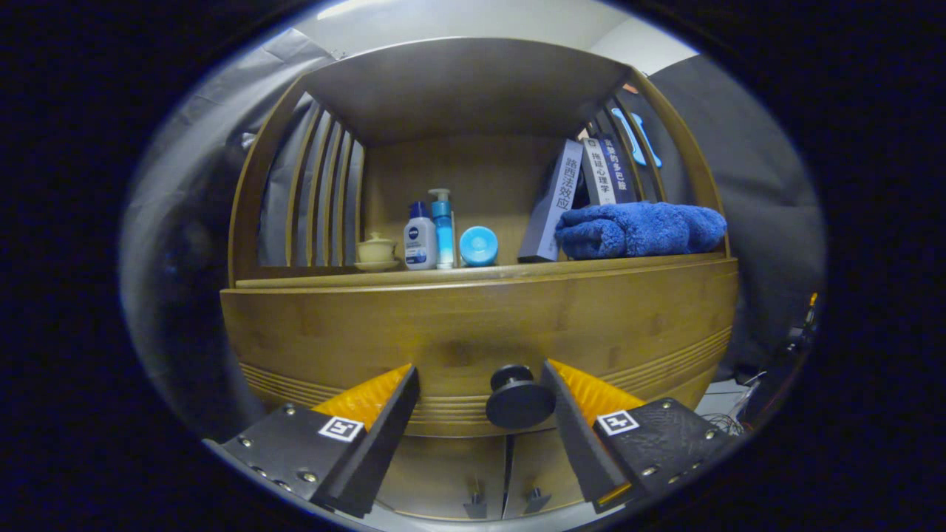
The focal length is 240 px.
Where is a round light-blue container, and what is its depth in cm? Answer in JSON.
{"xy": [478, 246], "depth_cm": 18.6}
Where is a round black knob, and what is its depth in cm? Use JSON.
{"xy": [519, 399], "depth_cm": 10.7}
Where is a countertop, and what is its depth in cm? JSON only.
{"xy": [473, 274], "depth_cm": 14.8}
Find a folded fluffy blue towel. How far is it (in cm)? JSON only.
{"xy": [639, 230], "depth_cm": 16.1}
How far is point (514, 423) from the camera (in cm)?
10.7
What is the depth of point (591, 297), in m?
0.138
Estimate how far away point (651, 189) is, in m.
0.283
